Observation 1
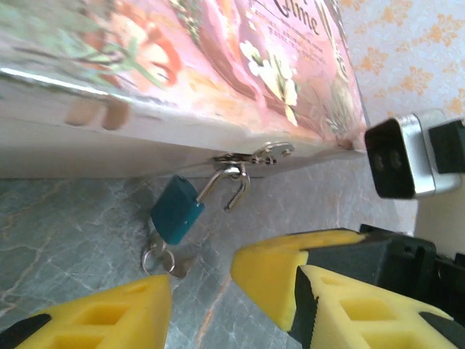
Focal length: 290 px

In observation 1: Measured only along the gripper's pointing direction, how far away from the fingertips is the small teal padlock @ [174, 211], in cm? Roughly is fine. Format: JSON {"value_cm": 4}
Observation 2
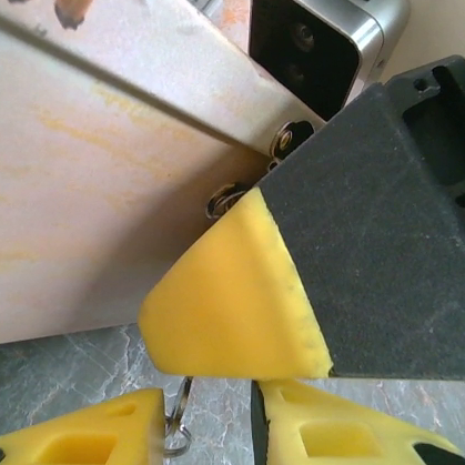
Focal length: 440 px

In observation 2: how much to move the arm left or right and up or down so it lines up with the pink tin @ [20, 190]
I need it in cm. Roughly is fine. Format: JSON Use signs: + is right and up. {"right_cm": -3, "up_cm": 5}
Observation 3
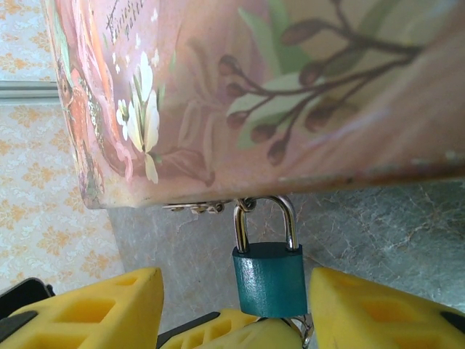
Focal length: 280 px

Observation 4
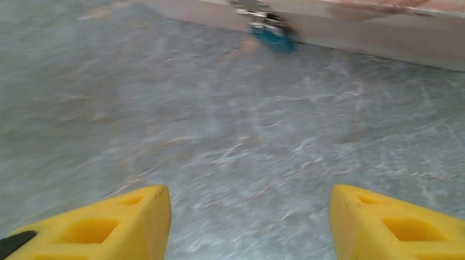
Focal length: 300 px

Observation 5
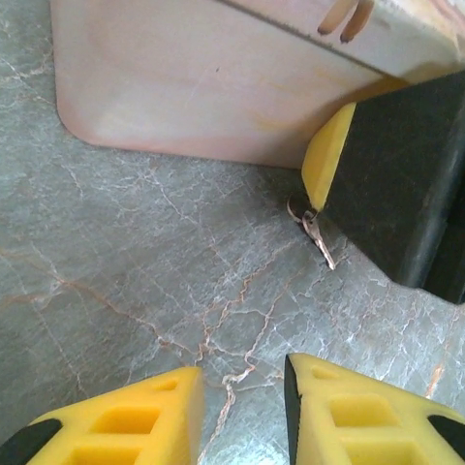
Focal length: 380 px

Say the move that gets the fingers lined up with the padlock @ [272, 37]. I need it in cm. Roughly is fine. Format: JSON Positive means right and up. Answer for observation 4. {"right_cm": 1, "up_cm": 2}
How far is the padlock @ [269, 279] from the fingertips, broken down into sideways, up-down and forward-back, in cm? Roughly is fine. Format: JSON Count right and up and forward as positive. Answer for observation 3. {"right_cm": 1, "up_cm": 0, "forward_cm": 0}
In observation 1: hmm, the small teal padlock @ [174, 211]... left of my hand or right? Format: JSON {"value": "left"}
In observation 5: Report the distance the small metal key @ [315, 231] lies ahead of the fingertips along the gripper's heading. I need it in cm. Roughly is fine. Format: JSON {"value_cm": 9}
